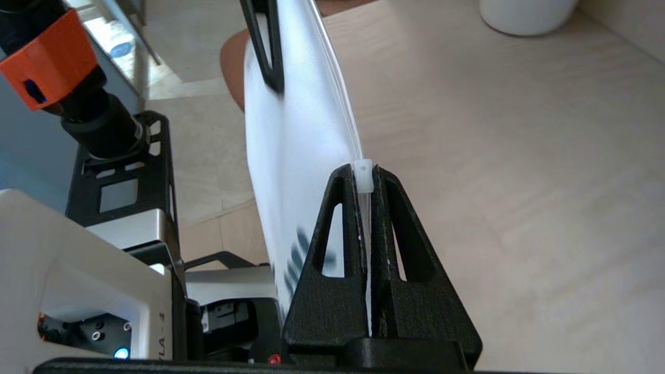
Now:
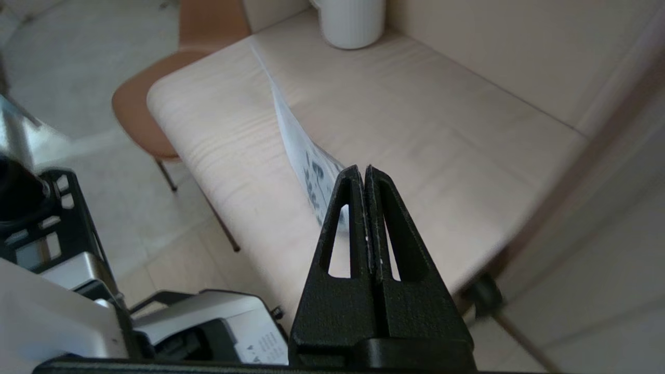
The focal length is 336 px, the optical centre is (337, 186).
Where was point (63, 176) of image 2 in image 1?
[158, 122]
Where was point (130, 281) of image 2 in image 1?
[201, 229]
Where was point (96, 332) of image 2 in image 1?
[145, 304]
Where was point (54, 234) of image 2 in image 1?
[136, 181]
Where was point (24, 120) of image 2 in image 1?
[149, 57]
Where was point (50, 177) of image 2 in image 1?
[146, 121]
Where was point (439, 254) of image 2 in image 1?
out of view
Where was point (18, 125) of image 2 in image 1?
[144, 60]
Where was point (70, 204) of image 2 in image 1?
[157, 152]
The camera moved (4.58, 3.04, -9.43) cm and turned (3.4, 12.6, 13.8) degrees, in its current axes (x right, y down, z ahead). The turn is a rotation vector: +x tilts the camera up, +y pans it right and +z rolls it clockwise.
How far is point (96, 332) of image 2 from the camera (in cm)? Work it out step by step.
Same point in image 1: (145, 304)
Lens distortion: small
Without the rotation = (145, 304) rotated by (-3.4, -12.6, -13.8) degrees = (70, 410)
Disparity in y = 410 − 332 = 78 px
Pixels from centre = 410 − 186 = 224 px
Depth = (focal length × move down − pixels from centre × move ahead) ÷ disparity = (336 × 3.04 − 224 × (-9.43)) ÷ 78 = (1021.44 − (-2112.32)) ÷ 78 = 3133.76 ÷ 78 = 40.2 cm
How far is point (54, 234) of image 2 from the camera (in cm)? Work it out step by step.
Same point in image 1: (136, 181)
Lens distortion: too large to triangulate
Estimated depth ≈ 54.0 cm
